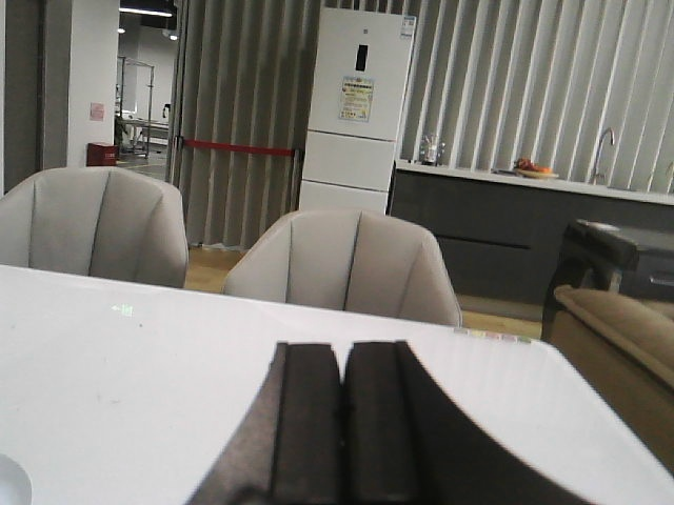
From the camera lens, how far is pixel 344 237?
1.148 meters

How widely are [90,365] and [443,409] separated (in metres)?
0.646

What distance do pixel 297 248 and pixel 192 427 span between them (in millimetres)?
612

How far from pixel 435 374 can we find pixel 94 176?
0.972 metres

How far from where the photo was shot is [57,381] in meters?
0.598

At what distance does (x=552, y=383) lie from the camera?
767 millimetres

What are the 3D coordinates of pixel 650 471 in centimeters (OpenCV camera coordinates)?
(34.9, 25.6, 57.5)

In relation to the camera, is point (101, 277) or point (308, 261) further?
point (101, 277)

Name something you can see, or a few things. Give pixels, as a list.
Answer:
- plate (12,483)

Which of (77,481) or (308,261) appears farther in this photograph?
(308,261)

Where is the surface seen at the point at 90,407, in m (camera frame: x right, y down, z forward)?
(-0.259, 0.178, 0.557)

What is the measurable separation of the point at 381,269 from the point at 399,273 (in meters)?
0.040

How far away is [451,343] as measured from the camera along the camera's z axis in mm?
867

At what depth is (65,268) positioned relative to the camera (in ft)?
4.080

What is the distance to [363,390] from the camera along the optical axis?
10.5 cm

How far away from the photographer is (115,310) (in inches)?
32.31

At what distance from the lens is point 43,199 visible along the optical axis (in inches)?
48.59

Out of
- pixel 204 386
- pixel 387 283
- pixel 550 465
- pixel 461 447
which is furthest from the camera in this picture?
pixel 387 283
